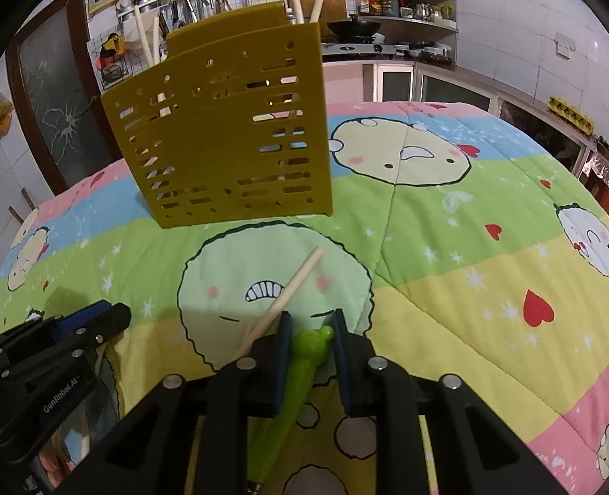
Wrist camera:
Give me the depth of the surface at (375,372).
Roughly 70 millimetres
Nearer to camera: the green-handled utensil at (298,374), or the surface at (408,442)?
The surface at (408,442)
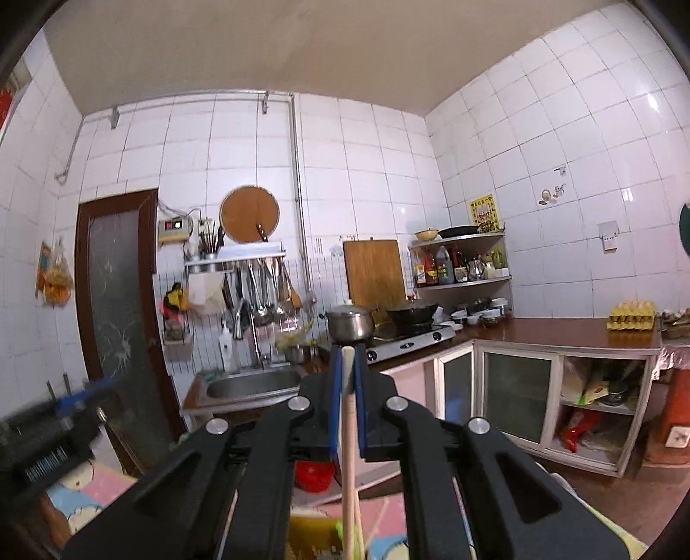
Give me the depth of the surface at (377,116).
Roughly 2000 millimetres
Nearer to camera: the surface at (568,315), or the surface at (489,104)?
The surface at (568,315)
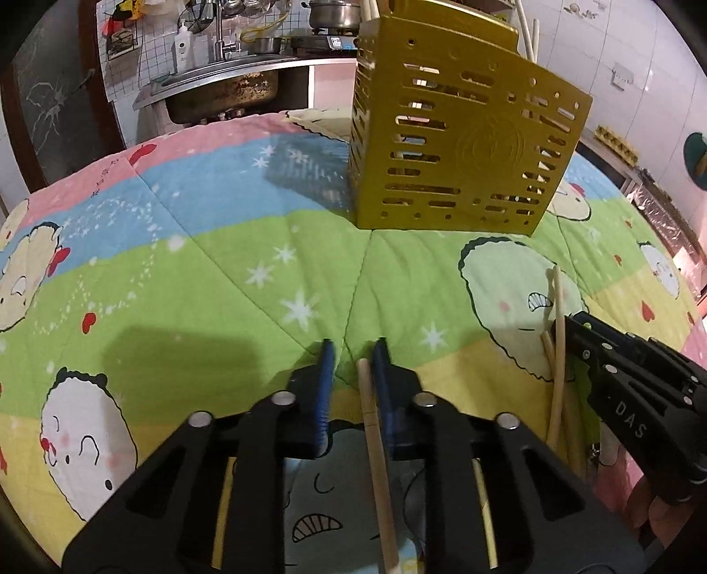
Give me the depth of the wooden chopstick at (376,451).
Roughly 96 millimetres
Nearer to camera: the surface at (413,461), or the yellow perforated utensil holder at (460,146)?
The surface at (413,461)
